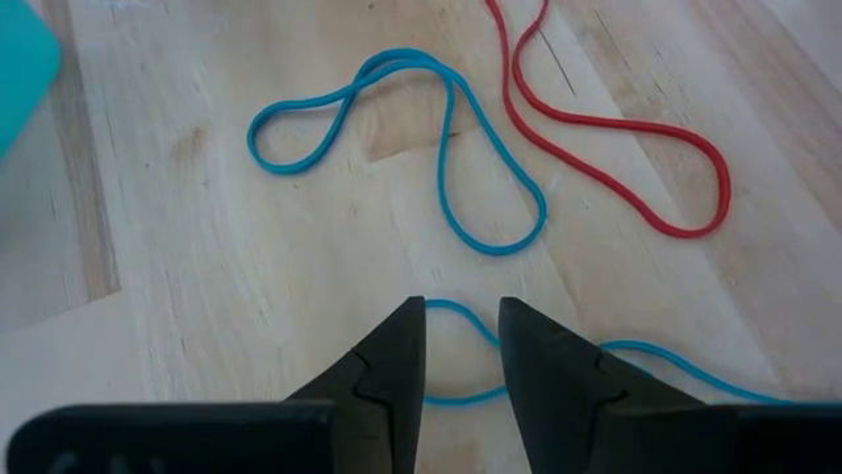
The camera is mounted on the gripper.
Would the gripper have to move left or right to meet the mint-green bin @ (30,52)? Pretty sure it's left.
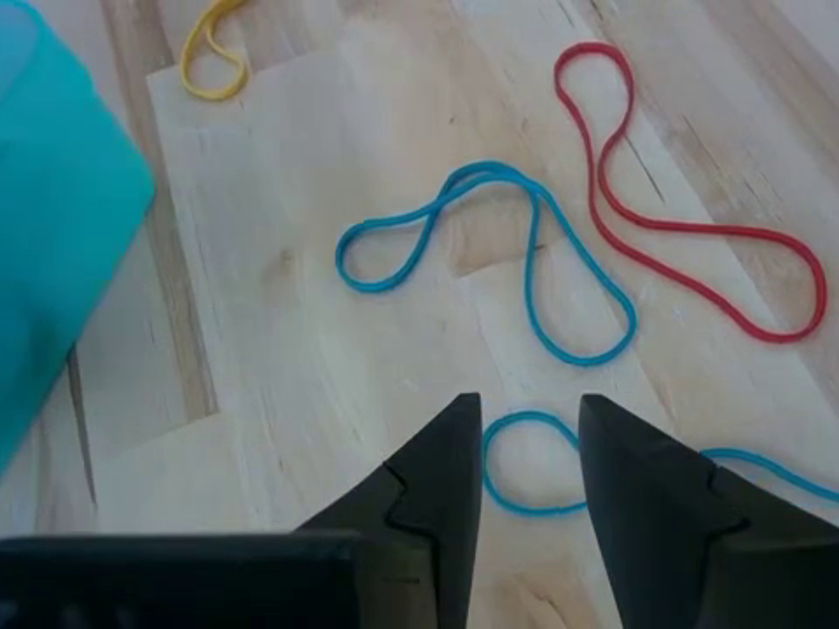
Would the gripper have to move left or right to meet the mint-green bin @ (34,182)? Pretty sure it's left.
